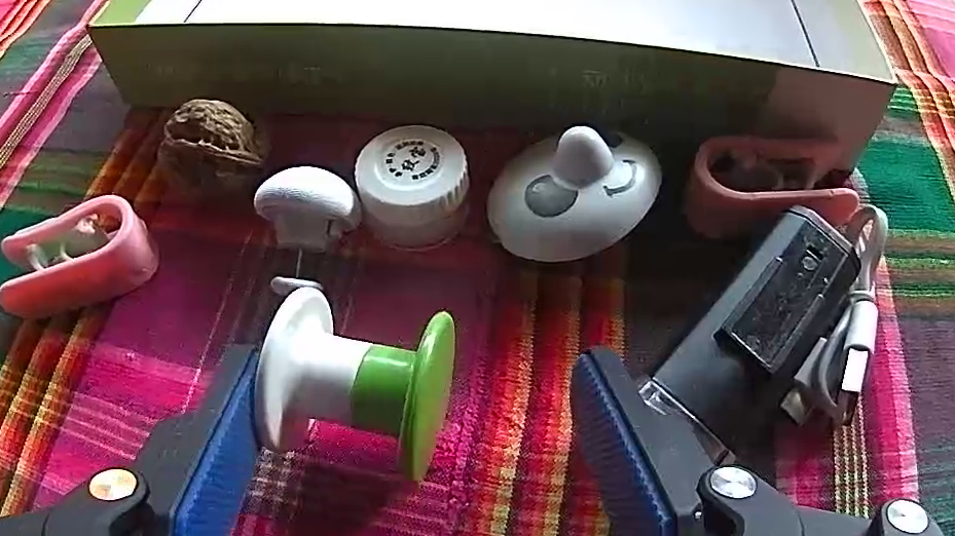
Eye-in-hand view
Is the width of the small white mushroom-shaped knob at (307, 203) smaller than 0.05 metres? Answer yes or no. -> yes
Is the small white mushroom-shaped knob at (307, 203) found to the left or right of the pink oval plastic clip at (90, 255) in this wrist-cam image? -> right
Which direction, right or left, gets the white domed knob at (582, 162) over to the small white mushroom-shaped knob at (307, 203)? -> left
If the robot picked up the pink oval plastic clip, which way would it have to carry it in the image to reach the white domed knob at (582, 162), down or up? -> up
